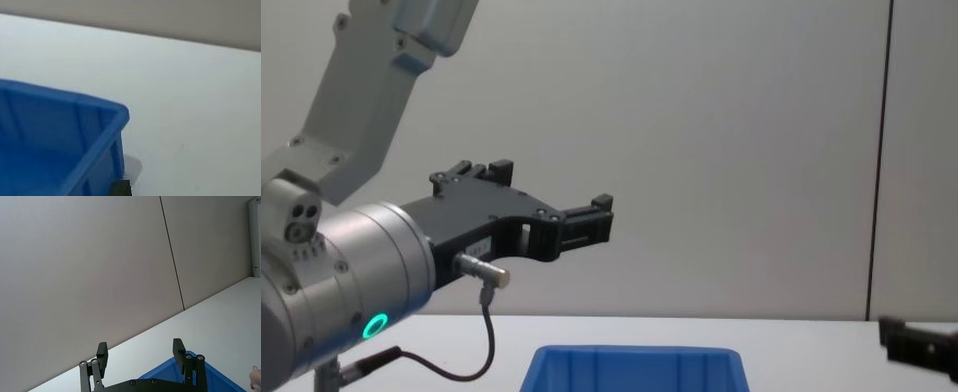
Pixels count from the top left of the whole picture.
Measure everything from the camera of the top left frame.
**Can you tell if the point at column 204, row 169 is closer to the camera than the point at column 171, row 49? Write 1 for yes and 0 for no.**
1

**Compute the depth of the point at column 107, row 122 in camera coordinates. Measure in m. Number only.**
0.363

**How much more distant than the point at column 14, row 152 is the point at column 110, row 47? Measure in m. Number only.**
0.168

